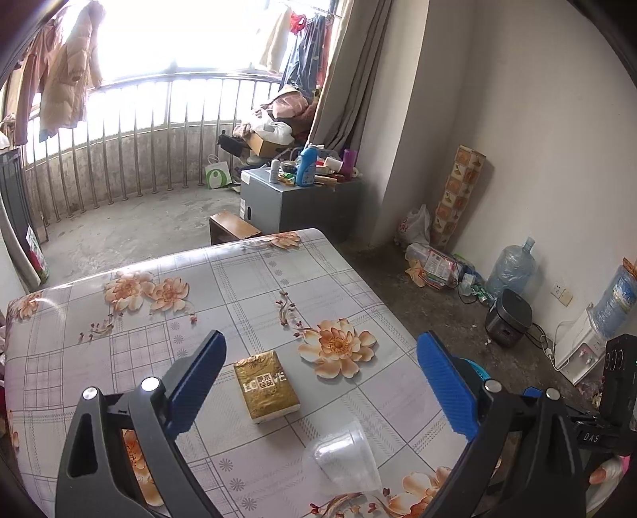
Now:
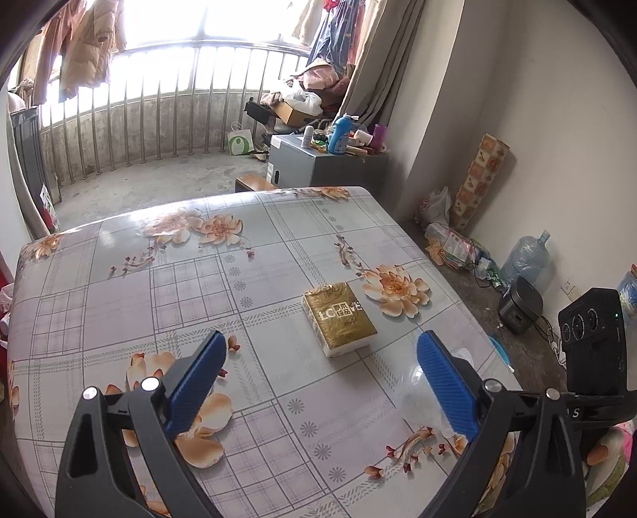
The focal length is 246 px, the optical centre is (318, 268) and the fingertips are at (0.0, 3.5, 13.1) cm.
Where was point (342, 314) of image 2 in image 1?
[264, 385]
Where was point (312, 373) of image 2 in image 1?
[240, 437]
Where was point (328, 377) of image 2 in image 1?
[255, 441]
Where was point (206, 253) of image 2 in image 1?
[156, 320]
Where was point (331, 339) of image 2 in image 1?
[252, 410]
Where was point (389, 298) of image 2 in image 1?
[327, 359]
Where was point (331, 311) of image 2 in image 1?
[254, 383]
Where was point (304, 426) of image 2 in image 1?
[233, 482]
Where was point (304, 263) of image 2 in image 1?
[243, 327]
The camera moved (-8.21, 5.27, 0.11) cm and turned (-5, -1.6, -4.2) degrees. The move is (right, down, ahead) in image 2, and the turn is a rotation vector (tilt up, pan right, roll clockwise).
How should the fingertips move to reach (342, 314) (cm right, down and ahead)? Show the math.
Match in image 1: (264, 385)
Lens distortion: too large to triangulate
Depth by eye ≈ 24.3 cm
Right of the camera = (x - centre x) · depth / focal length = (342 - 318) · 24.3 / 246 = 2.4 cm
Down from the camera = (y - centre y) · depth / focal length = (314 - 268) · 24.3 / 246 = 4.5 cm
From the fingertips = (right, down, depth) - fingertips = (2.4, 4.5, 24.3) - (0.0, 3.5, 13.1) = (2.4, 1.0, 11.2) cm
If I closed now, would that point be between the fingertips? no
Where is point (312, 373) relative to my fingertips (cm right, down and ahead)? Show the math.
Match in image 1: (240, 437)
Lens distortion: too large to triangulate
Depth by eye ≈ 22.0 cm
Right of the camera ≈ -0.6 cm
Down from the camera ≈ 10.1 cm
From the fingertips = (right, down, depth) - fingertips = (-0.6, 10.1, 22.0) - (0.0, 3.5, 13.1) = (-0.6, 6.6, 8.9) cm
If I closed now, would that point be between the fingertips? no
